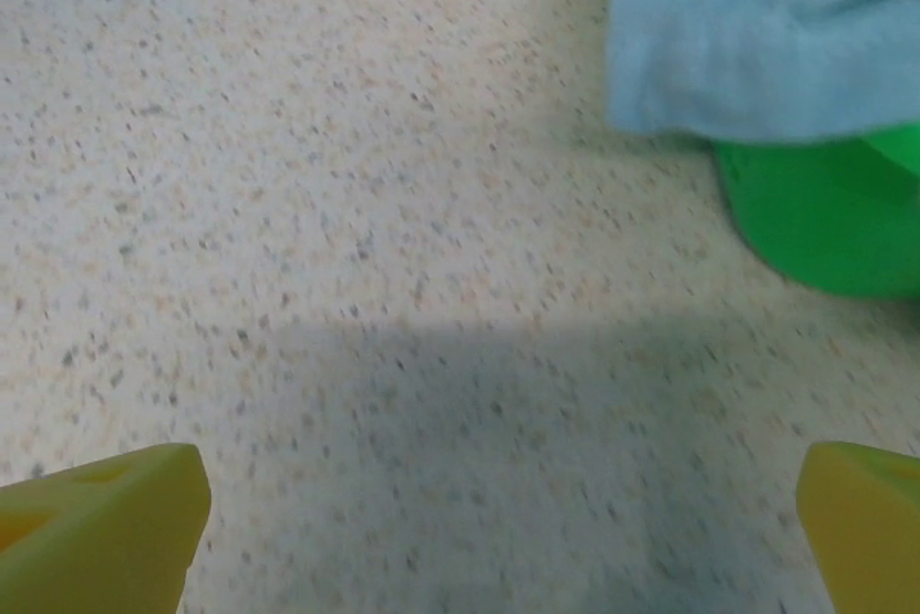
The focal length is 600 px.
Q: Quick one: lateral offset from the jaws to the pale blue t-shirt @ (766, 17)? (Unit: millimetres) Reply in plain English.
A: From here, 48 millimeters to the right.
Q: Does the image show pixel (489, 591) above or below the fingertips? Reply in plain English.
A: In the image, pixel (489, 591) is below the fingertips.
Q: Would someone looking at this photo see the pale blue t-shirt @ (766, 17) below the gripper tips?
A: No.
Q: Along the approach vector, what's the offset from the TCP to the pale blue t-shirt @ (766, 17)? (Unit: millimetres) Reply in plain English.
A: The pale blue t-shirt @ (766, 17): 48 millimeters.
